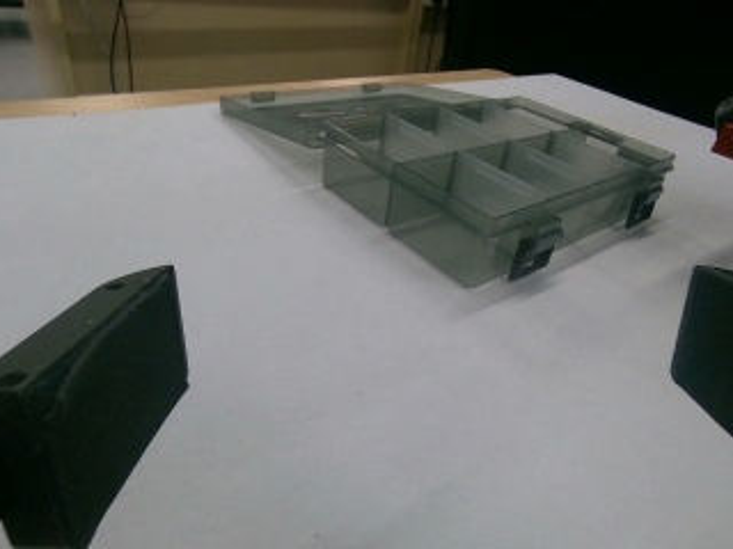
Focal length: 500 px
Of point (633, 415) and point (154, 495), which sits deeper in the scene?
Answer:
point (633, 415)
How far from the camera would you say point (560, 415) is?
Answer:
18.3cm
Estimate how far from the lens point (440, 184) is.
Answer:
28.0cm
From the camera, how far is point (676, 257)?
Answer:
29.7cm
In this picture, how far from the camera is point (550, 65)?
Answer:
130.5cm
